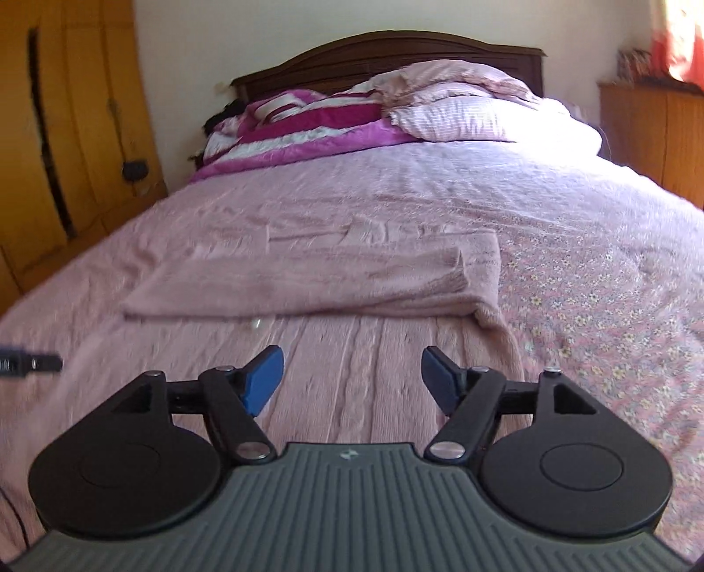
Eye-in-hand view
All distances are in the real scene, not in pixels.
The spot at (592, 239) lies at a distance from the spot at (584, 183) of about 37.8 centimeters.
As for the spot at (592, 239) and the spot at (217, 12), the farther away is the spot at (217, 12).
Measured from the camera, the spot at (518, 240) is 39.8 centimeters away.
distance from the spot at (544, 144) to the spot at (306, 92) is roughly 140.2 centimeters
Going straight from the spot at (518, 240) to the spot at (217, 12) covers 266.4 centimeters.
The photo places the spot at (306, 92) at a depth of 180.7 centimeters.
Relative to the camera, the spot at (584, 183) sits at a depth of 62.1 centimeters.
